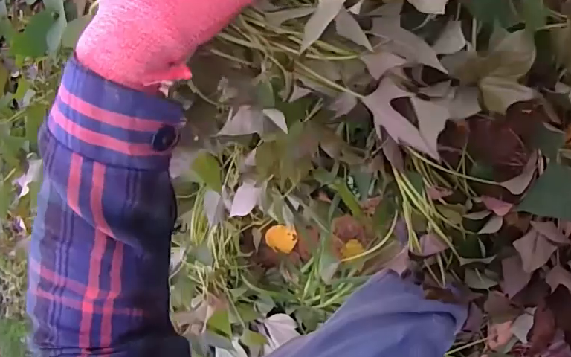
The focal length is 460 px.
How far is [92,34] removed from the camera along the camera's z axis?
22.0cm

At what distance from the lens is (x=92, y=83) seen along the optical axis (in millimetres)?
213

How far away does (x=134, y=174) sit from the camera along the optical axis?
0.787 ft

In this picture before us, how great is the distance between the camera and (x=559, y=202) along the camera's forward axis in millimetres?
412

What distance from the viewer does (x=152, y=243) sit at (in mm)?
269

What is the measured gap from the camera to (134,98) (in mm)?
221

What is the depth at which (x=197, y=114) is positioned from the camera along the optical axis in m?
0.417

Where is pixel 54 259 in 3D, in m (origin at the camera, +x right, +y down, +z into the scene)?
(-0.136, 0.045, 0.239)

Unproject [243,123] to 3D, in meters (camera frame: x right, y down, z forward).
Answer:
(-0.046, -0.058, 0.493)

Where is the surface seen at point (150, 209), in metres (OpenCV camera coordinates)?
(-0.078, 0.017, 0.255)

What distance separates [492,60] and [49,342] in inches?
13.35

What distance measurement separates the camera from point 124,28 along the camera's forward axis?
0.690 ft

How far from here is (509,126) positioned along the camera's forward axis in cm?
45.5
